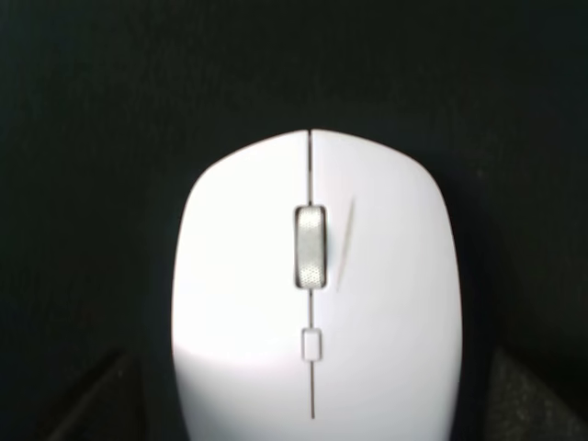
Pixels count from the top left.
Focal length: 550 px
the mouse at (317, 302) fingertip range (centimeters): 2.5
